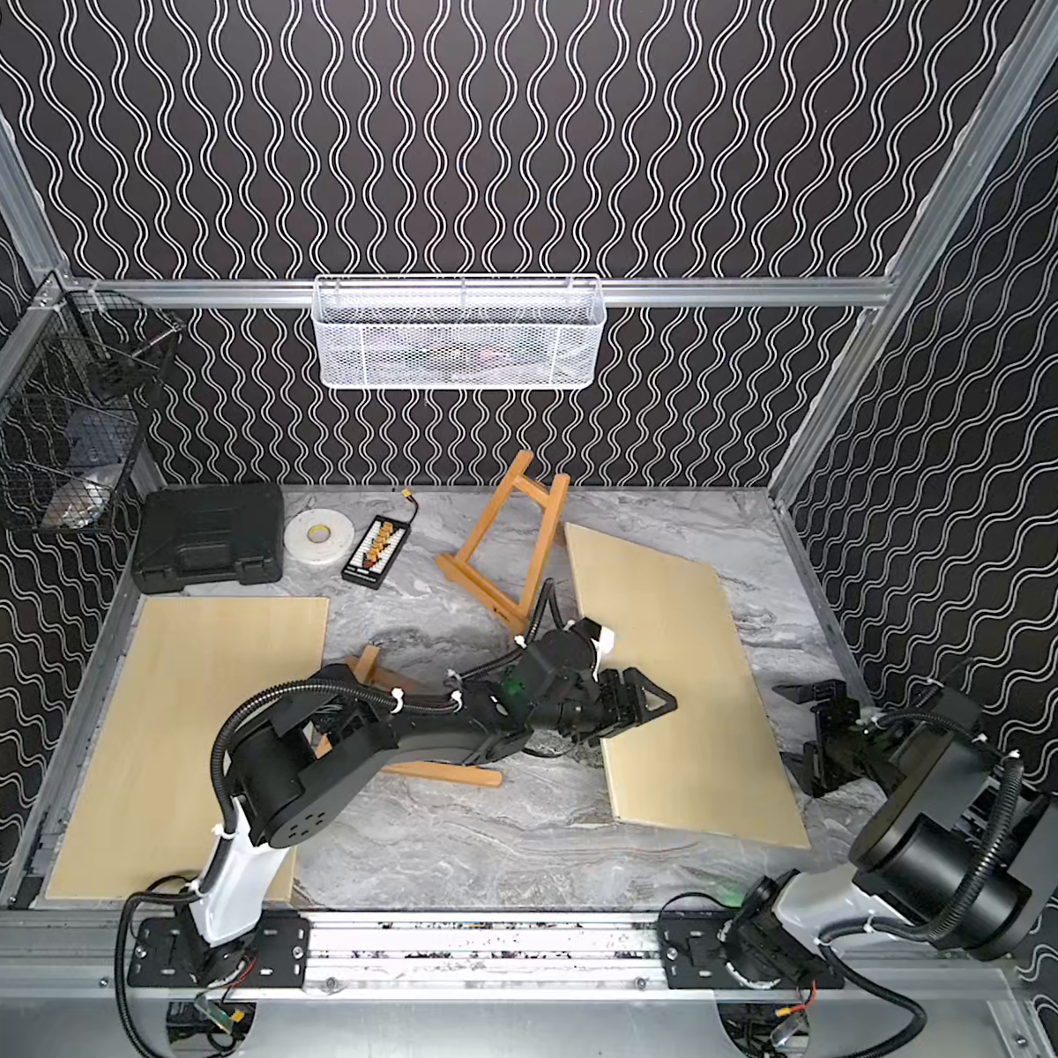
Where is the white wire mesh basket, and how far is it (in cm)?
(430, 326), 61.1 cm
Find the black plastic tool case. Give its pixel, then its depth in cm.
(189, 537), 108.2 cm
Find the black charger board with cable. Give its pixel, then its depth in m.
(368, 564), 1.101 m
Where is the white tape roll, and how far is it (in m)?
(318, 539), 1.149 m
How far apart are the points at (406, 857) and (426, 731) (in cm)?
34.1
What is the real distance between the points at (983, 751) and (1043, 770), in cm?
35.8
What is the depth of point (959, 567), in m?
0.83
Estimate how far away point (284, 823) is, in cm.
49.5
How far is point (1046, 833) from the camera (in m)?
0.44
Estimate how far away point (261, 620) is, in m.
1.05
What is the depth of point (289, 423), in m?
1.18
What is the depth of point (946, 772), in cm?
47.2
